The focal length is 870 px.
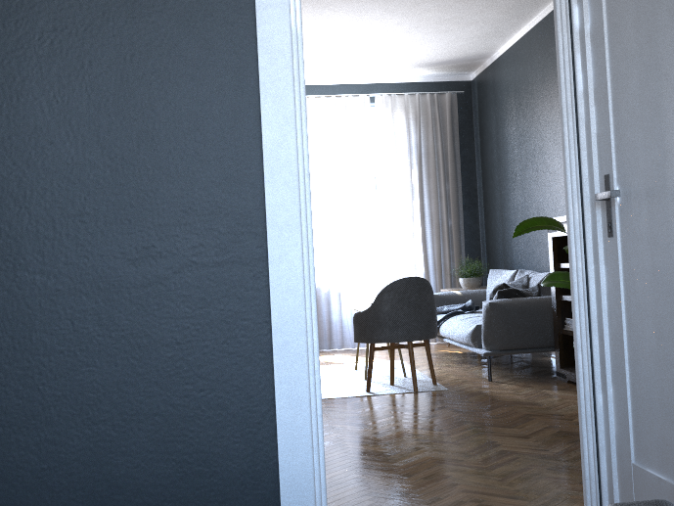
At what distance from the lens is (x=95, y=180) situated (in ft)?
6.35

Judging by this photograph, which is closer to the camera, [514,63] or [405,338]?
[405,338]

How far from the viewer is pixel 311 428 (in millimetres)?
1942

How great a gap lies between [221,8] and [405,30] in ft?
19.9

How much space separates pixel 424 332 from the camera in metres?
6.14

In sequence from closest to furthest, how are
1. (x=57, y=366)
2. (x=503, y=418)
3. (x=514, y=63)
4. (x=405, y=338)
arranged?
(x=57, y=366) < (x=503, y=418) < (x=405, y=338) < (x=514, y=63)

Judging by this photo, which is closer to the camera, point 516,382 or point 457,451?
point 457,451

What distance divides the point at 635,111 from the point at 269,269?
1.37 meters

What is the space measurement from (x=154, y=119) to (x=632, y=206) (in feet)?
5.06

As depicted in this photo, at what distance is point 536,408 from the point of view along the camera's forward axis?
5.17 metres

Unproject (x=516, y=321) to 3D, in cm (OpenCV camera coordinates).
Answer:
(132, 50, 633)

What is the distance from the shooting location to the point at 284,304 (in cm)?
194

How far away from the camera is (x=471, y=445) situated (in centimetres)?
426

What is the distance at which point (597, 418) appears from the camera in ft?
9.74

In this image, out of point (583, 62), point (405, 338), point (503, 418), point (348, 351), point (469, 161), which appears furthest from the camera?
point (469, 161)

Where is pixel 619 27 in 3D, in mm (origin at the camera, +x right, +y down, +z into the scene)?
(899, -715, 2716)

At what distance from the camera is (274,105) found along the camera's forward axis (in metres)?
1.94

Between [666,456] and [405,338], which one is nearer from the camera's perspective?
[666,456]

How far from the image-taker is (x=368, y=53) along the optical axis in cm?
857

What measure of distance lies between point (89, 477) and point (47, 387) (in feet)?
0.71

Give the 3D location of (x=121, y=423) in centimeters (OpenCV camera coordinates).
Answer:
(-47, 37, 193)

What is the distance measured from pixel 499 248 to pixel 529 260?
1007 millimetres

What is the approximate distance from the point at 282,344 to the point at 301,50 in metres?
0.67
